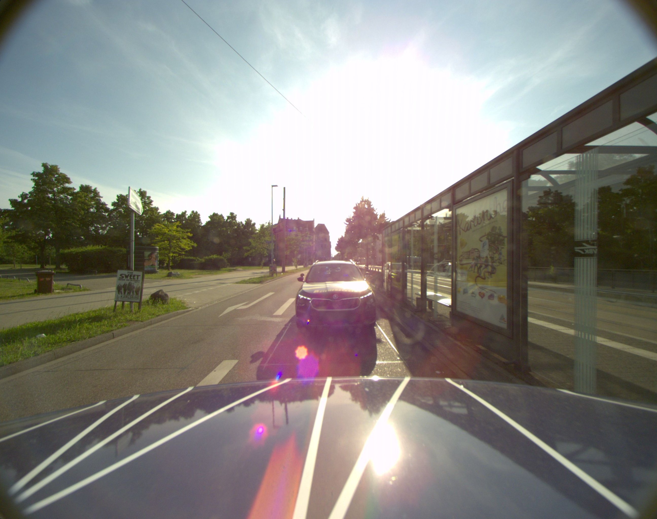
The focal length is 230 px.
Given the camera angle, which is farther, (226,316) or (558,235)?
(558,235)

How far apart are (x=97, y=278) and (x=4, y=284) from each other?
4.65 metres

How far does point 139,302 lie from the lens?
21.0 ft

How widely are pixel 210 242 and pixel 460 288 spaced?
51.7m

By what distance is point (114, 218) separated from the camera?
4002 cm

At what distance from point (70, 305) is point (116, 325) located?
407 centimetres

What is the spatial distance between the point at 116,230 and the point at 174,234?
58.5ft

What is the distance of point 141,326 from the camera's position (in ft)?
19.1

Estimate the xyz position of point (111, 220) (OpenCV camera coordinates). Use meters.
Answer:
(-37.86, -7.24, 40.00)

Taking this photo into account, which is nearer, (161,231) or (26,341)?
(26,341)

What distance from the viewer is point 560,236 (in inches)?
881

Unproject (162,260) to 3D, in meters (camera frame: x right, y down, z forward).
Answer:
(-24.87, -0.25, 34.21)

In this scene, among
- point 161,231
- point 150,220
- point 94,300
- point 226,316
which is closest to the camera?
point 226,316

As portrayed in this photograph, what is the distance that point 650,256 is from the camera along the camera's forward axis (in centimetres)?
1879

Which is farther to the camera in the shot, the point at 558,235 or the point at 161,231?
the point at 161,231

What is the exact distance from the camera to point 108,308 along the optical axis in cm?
713

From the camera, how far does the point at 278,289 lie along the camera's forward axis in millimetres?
13716

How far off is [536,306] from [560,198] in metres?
6.91

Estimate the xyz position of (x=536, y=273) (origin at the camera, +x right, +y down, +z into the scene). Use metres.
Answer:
(14.14, 0.80, 15.75)

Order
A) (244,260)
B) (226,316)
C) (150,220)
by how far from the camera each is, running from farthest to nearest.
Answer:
1. (244,260)
2. (150,220)
3. (226,316)

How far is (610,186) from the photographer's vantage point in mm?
2489

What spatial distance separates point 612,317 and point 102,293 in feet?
62.8

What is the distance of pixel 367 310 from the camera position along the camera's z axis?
4.76m
